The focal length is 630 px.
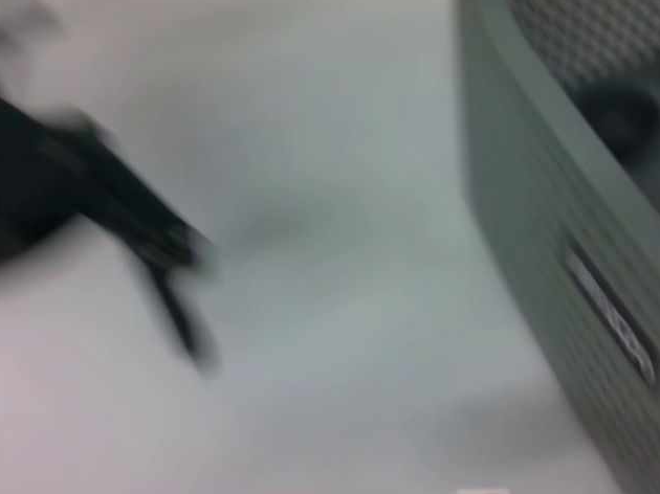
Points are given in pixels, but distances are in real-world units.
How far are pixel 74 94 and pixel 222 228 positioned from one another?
17.0cm

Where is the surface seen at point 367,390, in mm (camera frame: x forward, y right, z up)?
(316, 19, -72)

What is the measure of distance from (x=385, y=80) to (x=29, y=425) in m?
0.293

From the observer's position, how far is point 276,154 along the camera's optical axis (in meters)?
0.402

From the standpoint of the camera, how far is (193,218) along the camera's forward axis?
38.7cm

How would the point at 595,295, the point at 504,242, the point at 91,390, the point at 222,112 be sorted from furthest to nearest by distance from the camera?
1. the point at 222,112
2. the point at 91,390
3. the point at 504,242
4. the point at 595,295

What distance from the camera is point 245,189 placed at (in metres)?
0.392

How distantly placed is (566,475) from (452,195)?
15.9 cm

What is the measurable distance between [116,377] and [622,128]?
318 mm

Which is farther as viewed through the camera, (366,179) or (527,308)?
(366,179)

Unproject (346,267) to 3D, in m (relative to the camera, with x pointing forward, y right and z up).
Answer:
(0.353, 0.009, -0.011)

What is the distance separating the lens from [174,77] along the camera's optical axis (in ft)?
1.478

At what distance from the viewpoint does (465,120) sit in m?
0.286

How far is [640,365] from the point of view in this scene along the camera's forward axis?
206 mm

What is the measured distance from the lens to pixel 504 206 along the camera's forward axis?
0.275 metres

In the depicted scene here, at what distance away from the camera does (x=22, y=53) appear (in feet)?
1.600

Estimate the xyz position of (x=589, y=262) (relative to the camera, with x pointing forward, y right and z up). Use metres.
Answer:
(0.213, 0.087, -0.005)

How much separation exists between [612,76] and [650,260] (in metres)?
0.250

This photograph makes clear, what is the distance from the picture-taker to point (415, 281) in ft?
1.123

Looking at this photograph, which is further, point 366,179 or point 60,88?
point 60,88

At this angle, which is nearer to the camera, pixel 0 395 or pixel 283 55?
pixel 0 395

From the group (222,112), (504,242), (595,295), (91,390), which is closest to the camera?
(595,295)
